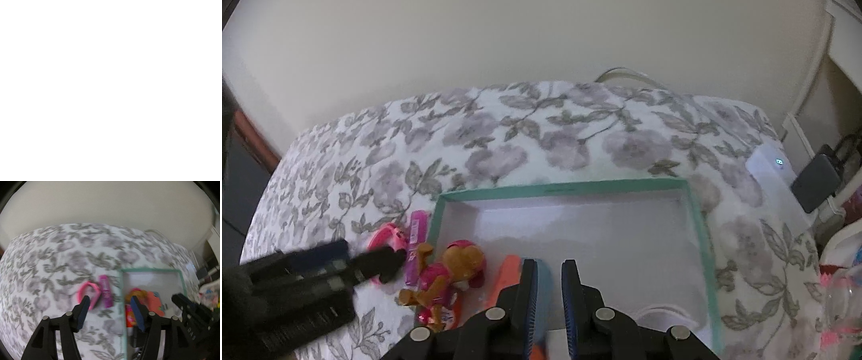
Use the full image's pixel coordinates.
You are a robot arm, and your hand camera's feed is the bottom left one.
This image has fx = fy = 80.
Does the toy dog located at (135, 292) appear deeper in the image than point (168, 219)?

No

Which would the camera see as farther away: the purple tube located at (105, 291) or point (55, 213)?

Point (55, 213)

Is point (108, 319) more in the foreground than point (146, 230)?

Yes

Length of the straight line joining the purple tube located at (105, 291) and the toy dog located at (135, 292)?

6.7 cm

